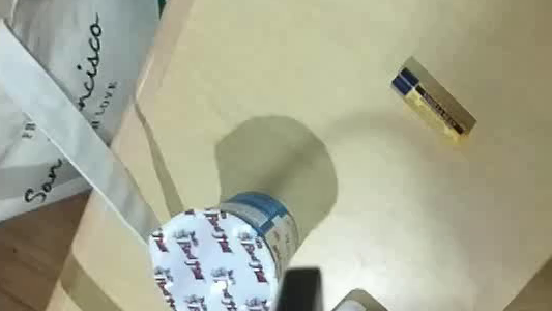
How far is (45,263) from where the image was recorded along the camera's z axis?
1.749 m

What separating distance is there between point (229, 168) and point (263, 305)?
4.98 inches

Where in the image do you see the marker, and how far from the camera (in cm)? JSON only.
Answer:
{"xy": [434, 107], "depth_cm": 53.9}

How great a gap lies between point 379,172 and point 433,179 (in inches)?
1.66

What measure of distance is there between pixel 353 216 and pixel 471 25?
0.174 metres

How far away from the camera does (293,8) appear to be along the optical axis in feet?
1.886

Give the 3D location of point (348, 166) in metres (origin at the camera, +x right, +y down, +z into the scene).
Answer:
(0.057, 0.009, 0.592)

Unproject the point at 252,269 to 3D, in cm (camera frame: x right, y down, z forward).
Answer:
(-1.6, 8.2, 54.8)

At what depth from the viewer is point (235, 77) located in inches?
23.82

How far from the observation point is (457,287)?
586 mm

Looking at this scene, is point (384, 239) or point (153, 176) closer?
point (384, 239)

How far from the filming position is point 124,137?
2.143ft

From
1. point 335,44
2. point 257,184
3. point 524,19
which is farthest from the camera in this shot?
point 257,184

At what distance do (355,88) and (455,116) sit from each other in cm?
7.8

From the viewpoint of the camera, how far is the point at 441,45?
1.779 feet

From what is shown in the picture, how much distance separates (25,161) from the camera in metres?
0.711

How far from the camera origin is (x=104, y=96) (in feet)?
2.313

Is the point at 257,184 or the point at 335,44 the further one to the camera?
the point at 257,184
